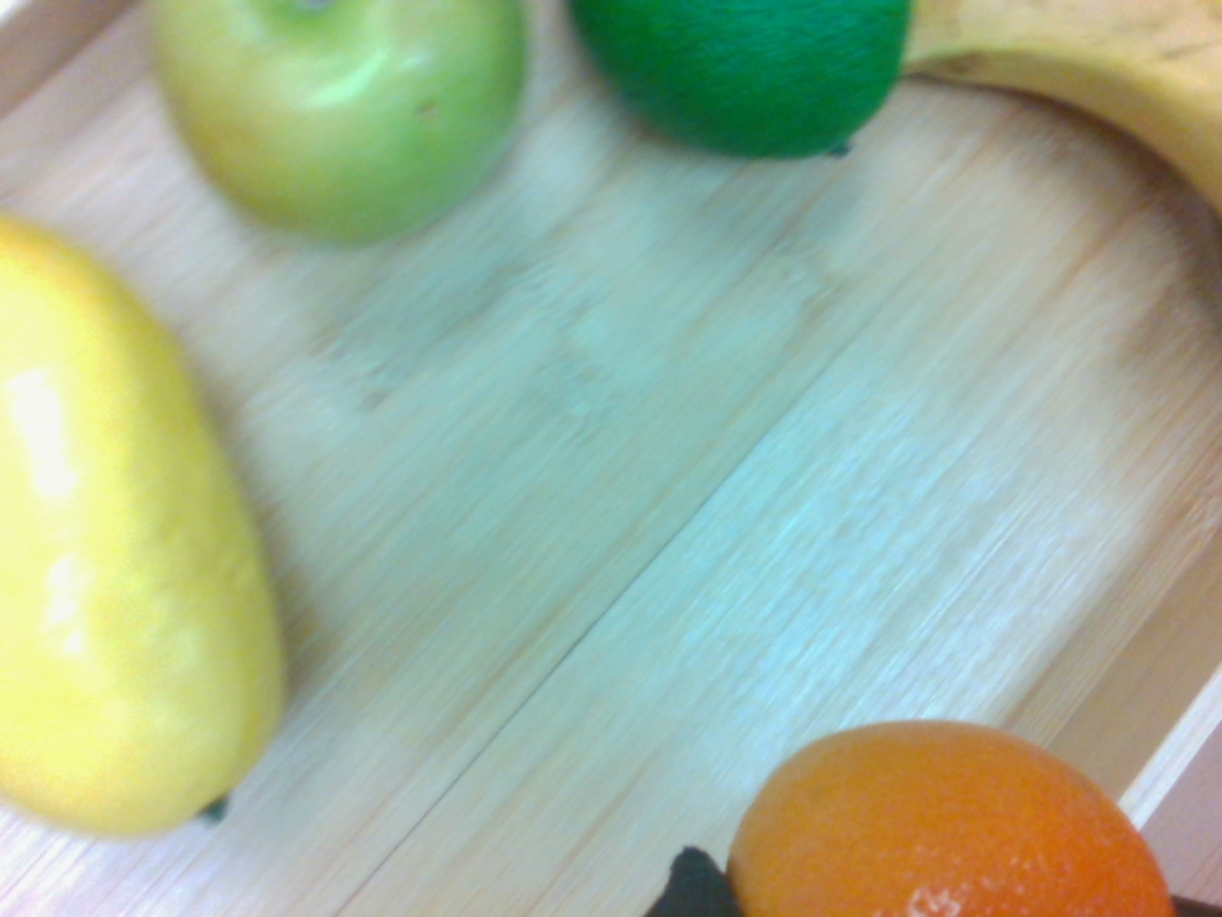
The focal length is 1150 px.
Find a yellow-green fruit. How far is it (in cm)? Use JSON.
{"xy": [142, 654], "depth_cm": 17.9}
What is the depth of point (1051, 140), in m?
0.261
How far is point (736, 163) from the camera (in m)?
0.248
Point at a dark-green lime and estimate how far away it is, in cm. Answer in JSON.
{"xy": [745, 77], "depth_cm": 20.1}
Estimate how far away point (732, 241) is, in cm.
24.7
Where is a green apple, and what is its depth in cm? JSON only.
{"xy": [346, 119], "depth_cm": 18.2}
